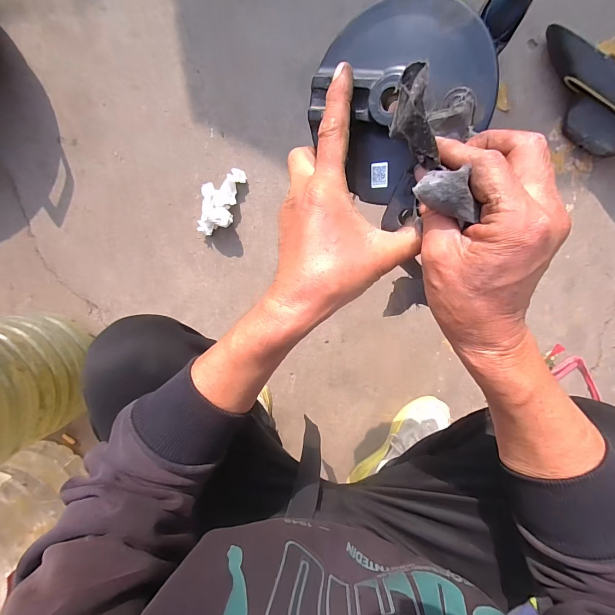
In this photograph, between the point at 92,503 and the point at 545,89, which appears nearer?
the point at 92,503

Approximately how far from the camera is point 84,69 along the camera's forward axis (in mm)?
606

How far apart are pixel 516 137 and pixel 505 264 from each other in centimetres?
7.7

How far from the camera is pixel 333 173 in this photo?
8.74 inches

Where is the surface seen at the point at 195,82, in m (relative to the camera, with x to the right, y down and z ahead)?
(-0.206, -0.415, 0.605)

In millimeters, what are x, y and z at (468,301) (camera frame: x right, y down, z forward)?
(99, -4, 202)

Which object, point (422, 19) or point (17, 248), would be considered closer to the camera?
point (422, 19)

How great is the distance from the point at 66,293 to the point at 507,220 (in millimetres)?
759

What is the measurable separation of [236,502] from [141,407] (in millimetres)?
163

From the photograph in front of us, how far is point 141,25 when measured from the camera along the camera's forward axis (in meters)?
0.59

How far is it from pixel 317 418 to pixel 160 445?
475mm

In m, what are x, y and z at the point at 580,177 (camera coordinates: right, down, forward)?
(0.504, -0.239, 0.606)

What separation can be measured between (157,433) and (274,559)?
13.0 centimetres

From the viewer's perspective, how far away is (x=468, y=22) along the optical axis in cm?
20.5

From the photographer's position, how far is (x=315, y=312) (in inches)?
9.03

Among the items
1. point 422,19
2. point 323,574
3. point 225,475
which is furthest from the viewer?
point 225,475

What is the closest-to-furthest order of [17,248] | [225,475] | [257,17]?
[225,475] → [257,17] → [17,248]

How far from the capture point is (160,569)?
0.697ft

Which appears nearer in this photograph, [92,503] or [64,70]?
[92,503]

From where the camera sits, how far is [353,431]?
685mm

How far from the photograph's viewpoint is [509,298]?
196mm

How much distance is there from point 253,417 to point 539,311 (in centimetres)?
60.0

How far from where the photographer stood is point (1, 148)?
0.61 m
